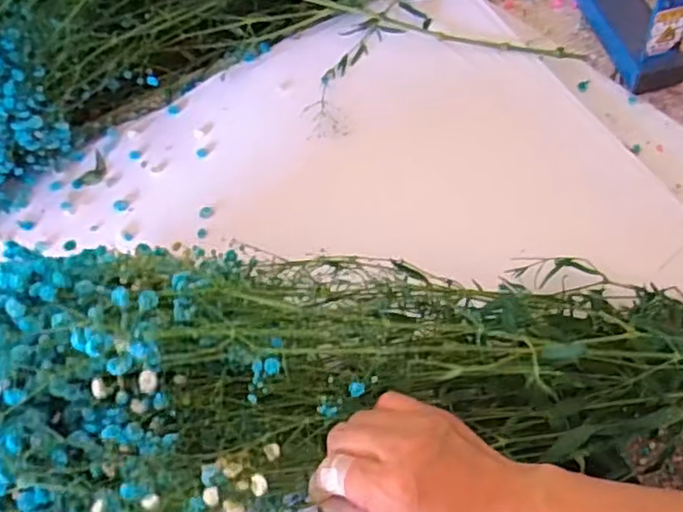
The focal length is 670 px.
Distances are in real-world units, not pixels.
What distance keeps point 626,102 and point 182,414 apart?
20.93 inches

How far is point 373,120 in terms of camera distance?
26.91 inches

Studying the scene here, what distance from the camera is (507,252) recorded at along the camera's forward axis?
1.930 ft

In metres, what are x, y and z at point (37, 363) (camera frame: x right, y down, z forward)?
(-0.168, 0.062, 0.426)

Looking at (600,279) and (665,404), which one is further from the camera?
(600,279)

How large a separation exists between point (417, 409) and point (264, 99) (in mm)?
413

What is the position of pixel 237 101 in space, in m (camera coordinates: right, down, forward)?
(-0.099, -0.157, 0.727)

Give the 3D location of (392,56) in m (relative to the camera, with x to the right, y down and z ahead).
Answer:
(0.059, -0.215, 0.732)

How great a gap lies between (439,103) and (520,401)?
1.087 feet

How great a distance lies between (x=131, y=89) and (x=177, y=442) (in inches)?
17.83

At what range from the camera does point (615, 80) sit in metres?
0.70

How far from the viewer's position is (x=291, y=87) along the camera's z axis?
0.72 metres

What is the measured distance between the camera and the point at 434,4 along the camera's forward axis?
30.27 inches

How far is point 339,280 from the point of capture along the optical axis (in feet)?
1.66

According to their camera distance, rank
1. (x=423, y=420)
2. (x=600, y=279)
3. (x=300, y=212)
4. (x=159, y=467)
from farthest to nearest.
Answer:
(x=300, y=212), (x=600, y=279), (x=159, y=467), (x=423, y=420)

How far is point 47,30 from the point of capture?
0.65m

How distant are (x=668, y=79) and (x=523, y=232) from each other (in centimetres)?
26.9

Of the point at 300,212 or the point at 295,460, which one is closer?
the point at 295,460

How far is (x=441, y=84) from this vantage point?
27.41 inches

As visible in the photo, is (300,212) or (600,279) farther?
(300,212)

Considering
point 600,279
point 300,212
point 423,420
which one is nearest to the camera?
point 423,420

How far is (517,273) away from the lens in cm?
55.1

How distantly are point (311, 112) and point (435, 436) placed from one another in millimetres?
407
